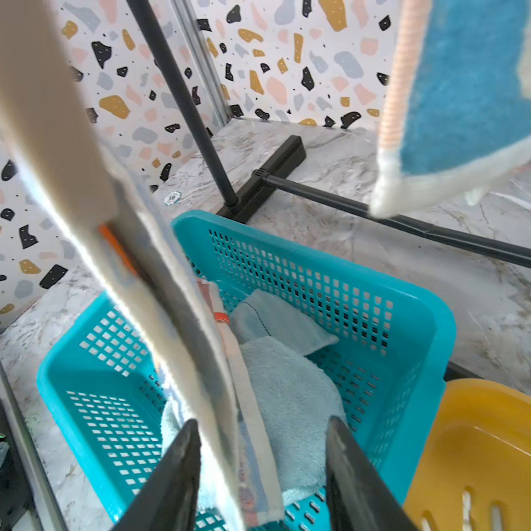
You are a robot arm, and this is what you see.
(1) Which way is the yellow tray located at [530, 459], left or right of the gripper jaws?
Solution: right
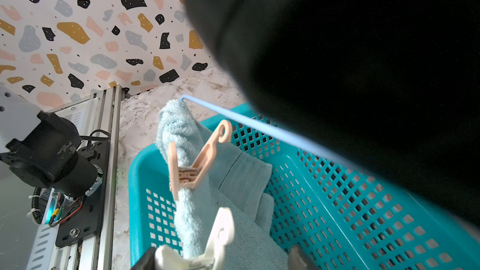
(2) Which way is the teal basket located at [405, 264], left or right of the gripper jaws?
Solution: right
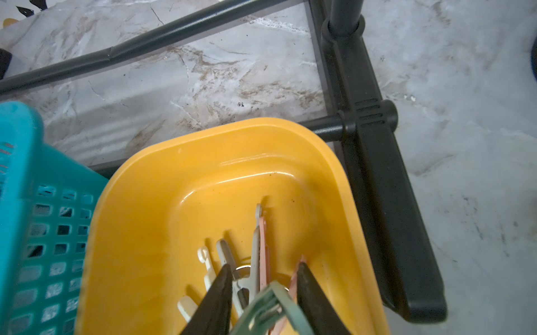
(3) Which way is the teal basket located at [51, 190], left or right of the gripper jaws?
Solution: left
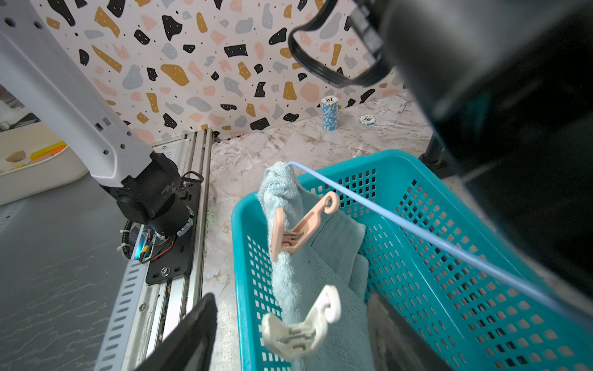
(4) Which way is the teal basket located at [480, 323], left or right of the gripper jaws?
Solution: right
